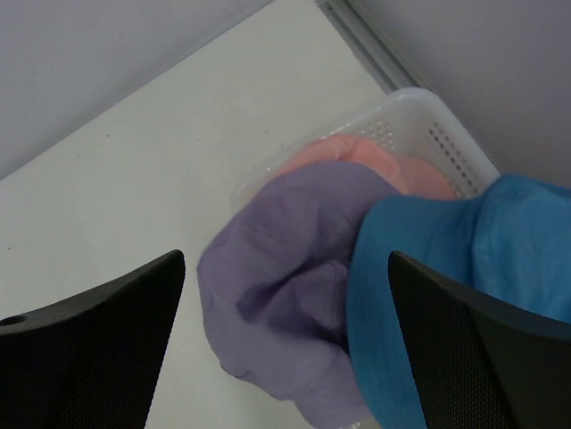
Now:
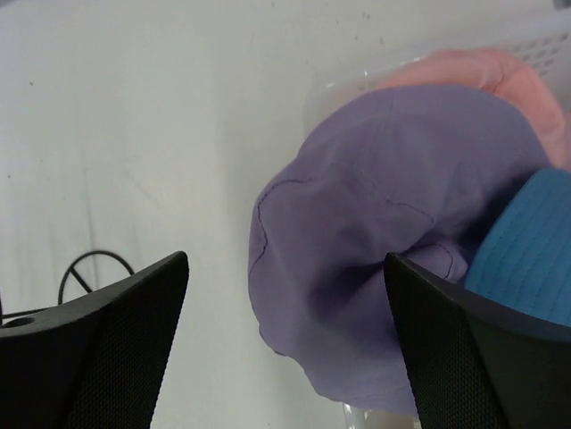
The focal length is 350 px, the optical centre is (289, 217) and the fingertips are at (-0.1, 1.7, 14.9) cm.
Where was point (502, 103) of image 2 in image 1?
[354, 164]
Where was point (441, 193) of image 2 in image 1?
[313, 228]
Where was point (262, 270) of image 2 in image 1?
[211, 315]
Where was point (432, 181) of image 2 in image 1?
[307, 222]
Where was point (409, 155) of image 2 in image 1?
[289, 210]
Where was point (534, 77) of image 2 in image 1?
[371, 143]
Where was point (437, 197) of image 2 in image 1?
[311, 230]
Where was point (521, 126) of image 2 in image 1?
[369, 175]
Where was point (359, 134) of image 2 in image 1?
[255, 206]
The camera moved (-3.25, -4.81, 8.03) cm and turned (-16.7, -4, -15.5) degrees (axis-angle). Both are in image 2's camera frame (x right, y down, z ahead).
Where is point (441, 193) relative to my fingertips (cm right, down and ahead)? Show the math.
Match in image 1: (313, 228)
Lens distortion: small
Corrected for the turn = (313, 228) rotated by (16.7, 4, 15.5) degrees = (349, 135)
Parallax in x = 349 − 441 = -92 px
Pixels from centre = 349 − 289 = 60 px
Depth = (focal length × move right − pixels from centre × move ahead) / parallax = (350 × (-3.25) − 60 × 8.03) / (-92) = (-1137.5 − 481.8) / (-92) = -1619.3 / (-92) = 17.6 cm
Right of the camera = (x − centre x) × depth / focal length = (441 − 289) × 17.6 / 350 = 7.6 cm
Down from the camera = (y − centre y) × depth / focal length = (193 − 217) × 17.6 / 350 = -1.2 cm
Offset = (right, down, depth) − fingertips = (7.6, -1.2, 17.6) − (-0.1, 1.7, 14.9) = (7.7, -2.9, 2.7) cm
Between the fingers? no
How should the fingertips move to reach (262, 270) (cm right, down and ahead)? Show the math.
Match in image 1: (211, 315)
Lens distortion: small
Corrected for the turn = (211, 315) rotated by (16.7, 4, 15.5) degrees = (229, 191)
Parallax in y = 191 − 270 = -79 px
Pixels from centre = 191 − 217 = -26 px
Depth = (focal length × move down − pixels from centre × move ahead) / parallax = (350 × (-4.81) − (-26) × 8.03) / (-79) = (-1683.5 − (-208.78)) / (-79) = -1474.72 / (-79) = 18.7 cm
Right of the camera = (x − centre x) × depth / focal length = (262 − 289) × 18.7 / 350 = -1.4 cm
Down from the camera = (y − centre y) × depth / focal length = (270 − 217) × 18.7 / 350 = 2.8 cm
Offset = (right, down, depth) − fingertips = (-1.4, 2.8, 18.7) − (-0.1, 1.7, 14.9) = (-1.3, 1.1, 3.8) cm
Between the fingers? no
